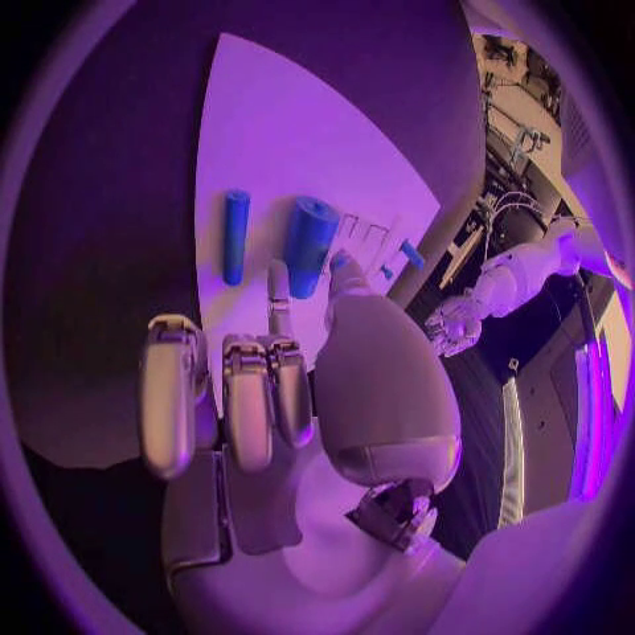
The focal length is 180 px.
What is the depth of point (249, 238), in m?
0.118
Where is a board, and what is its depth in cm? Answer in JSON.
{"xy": [263, 147], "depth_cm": 8.3}
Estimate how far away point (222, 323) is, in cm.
15.4
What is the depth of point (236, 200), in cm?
8.2
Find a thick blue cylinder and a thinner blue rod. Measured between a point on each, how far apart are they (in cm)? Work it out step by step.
Thick blue cylinder: at (308, 245), depth: about 11.7 cm
Thinner blue rod: at (234, 234), depth: about 9.3 cm
Difference across the image: about 4.2 cm
Depth difference = 11.7 - 9.3 = 2.4 cm
Straight-line distance = sqrt(difference across the image^2 + depth difference^2) = sqrt(4.2^2 + 2.4^2) = 4.8 cm
